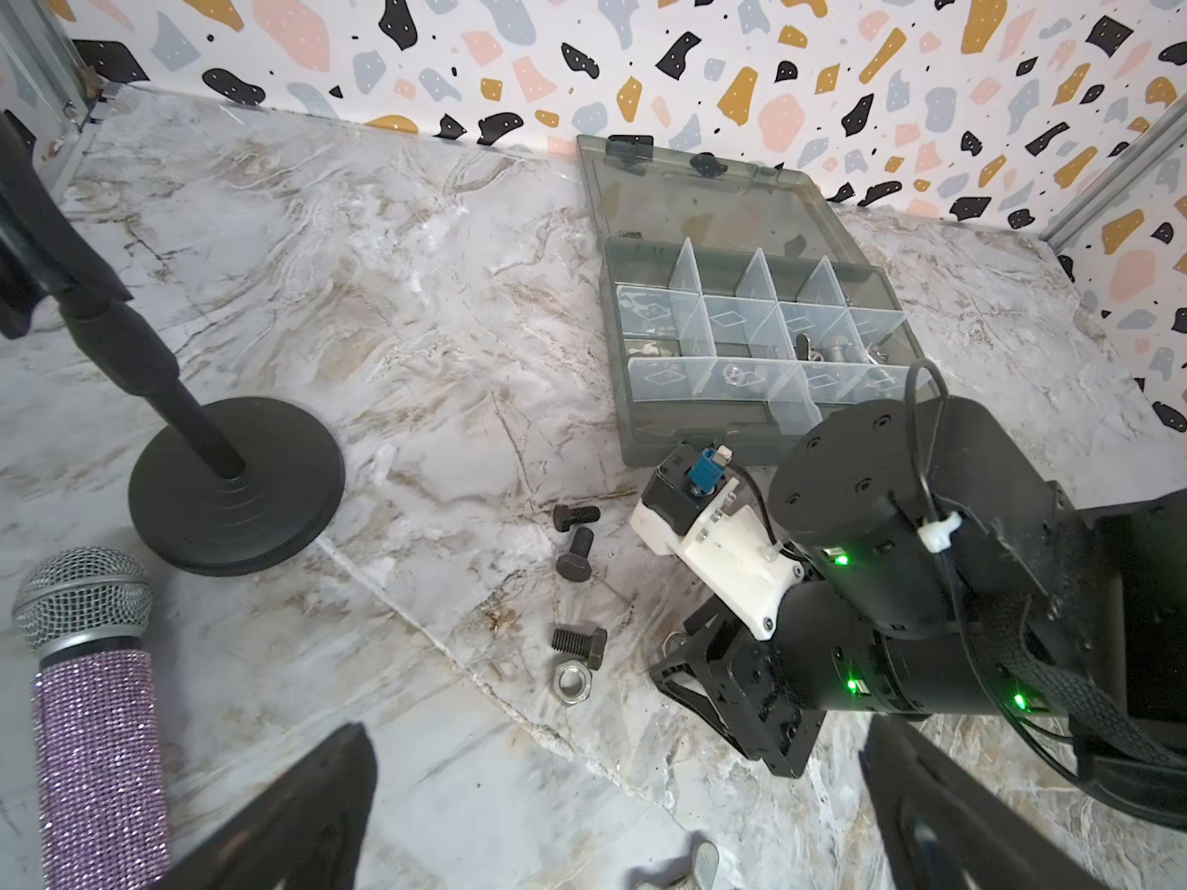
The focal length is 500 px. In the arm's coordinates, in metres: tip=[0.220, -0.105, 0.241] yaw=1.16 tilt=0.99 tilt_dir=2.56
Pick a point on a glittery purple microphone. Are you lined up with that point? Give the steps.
Glittery purple microphone: at (96, 693)
Where the gripper would land if lowered straight down: (526, 752)
Error right in the picture: about -0.205 m
Error up in the picture: about 0.023 m
Picture right, in the arm's axes = (cos(yaw), sin(yaw)) = (cos(1.16), sin(1.16)) = (0.399, 0.917)
Picture up, in the arm's axes = (-sin(yaw), cos(yaw)) = (-0.917, 0.399)
Move = error right * picture right + error up * picture up = -0.205 * (0.399, 0.917) + 0.023 * (-0.917, 0.399) = (-0.103, -0.179) m
Target = tip + move = (0.220, -0.105) + (-0.103, -0.179) = (0.117, -0.284) m
Length of the move = sqrt((-0.103)^2 + (-0.179)^2) = 0.207 m
Lined up (within 0.02 m)? 0.207 >= 0.02, so no
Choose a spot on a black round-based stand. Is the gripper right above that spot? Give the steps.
Black round-based stand: at (236, 486)
Where the gripper would land if lowered straight down: (526, 752)
Error right in the picture: about -0.189 m
Error up in the picture: about 0.135 m
Picture right, in the arm's axes = (cos(yaw), sin(yaw)) = (cos(1.16), sin(1.16)) = (0.399, 0.917)
Picture up, in the arm's axes = (-sin(yaw), cos(yaw)) = (-0.917, 0.399)
Move = error right * picture right + error up * picture up = -0.189 * (0.399, 0.917) + 0.135 * (-0.917, 0.399) = (-0.199, -0.119) m
Target = tip + move = (0.220, -0.105) + (-0.199, -0.119) = (0.021, -0.224) m
Length of the move = sqrt((-0.199)^2 + (-0.119)^2) = 0.232 m
Lined up (within 0.02 m)? 0.232 >= 0.02, so no
